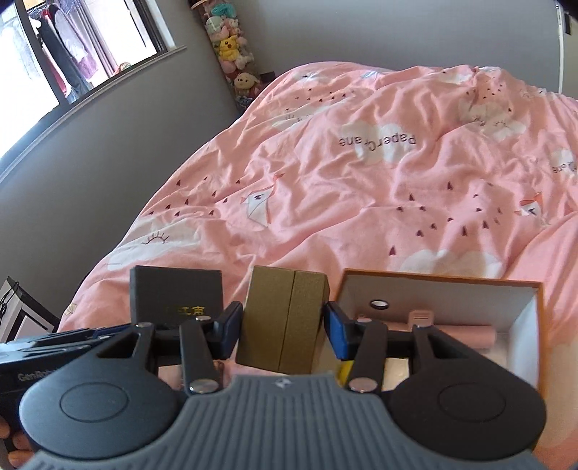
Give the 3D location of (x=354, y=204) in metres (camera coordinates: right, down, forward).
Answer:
(0.116, -0.061, 0.438)

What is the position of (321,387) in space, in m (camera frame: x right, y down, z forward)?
(0.008, 0.032, 0.053)

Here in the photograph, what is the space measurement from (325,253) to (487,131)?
530mm

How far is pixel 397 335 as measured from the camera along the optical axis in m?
0.09

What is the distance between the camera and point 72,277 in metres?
1.09

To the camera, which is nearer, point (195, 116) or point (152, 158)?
point (152, 158)

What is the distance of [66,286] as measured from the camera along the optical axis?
3.479 feet

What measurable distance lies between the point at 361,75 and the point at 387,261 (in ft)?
2.84

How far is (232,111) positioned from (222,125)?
177 mm

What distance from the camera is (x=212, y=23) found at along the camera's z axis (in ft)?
4.78

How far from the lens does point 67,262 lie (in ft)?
3.47

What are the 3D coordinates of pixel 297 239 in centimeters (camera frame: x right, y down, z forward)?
(1.9, -0.3, 41.8)

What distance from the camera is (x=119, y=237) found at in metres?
1.36

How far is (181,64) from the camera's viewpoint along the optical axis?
1.50m

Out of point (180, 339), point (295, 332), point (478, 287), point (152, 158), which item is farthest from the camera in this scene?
point (152, 158)

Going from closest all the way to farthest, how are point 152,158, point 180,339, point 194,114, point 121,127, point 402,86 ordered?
point 180,339 < point 402,86 < point 121,127 < point 152,158 < point 194,114

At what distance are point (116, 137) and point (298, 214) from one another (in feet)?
4.43

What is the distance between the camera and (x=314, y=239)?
1.288 ft

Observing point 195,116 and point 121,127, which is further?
point 195,116

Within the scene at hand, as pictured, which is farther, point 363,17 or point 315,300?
point 363,17

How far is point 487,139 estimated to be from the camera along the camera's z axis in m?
0.43

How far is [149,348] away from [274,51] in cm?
223.9

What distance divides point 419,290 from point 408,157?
0.33 m
